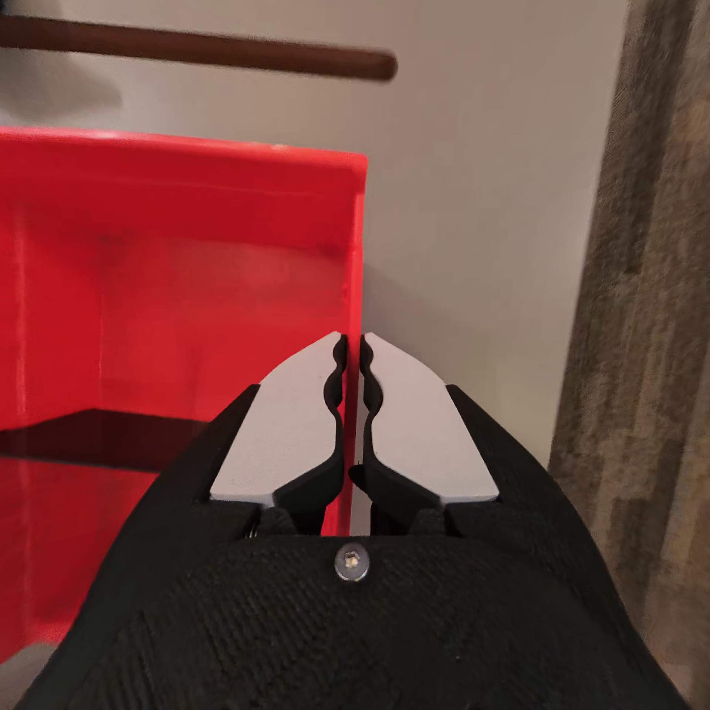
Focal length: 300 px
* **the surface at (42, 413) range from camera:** 194 mm
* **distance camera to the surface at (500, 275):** 223 mm
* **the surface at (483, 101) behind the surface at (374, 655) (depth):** 170 mm
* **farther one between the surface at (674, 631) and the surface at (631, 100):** the surface at (674, 631)
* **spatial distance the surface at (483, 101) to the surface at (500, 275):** 122 mm
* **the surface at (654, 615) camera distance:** 1026 mm
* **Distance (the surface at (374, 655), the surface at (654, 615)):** 1662 mm
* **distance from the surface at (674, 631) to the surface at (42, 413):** 1807 mm
